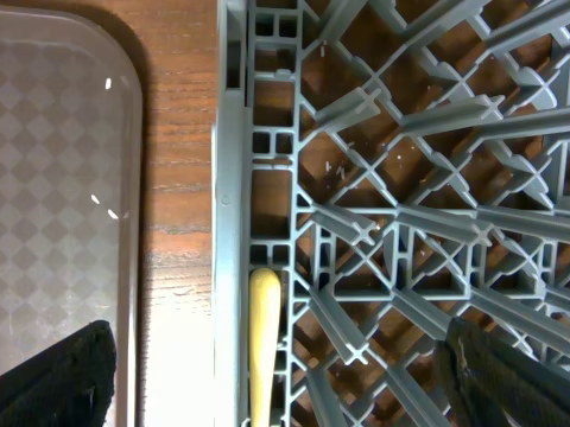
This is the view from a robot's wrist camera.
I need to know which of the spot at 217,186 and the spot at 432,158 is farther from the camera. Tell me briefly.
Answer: It's the spot at 432,158.
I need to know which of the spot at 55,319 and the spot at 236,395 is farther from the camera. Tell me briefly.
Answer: It's the spot at 55,319.
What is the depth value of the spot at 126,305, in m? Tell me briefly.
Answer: The camera is 0.238 m from the spot at 126,305.
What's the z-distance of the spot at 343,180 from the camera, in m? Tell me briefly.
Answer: It's 0.239 m away.
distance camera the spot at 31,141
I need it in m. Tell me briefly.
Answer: Roughly 0.222 m.
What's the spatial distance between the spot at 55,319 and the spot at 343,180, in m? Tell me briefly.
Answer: The distance is about 0.199 m.
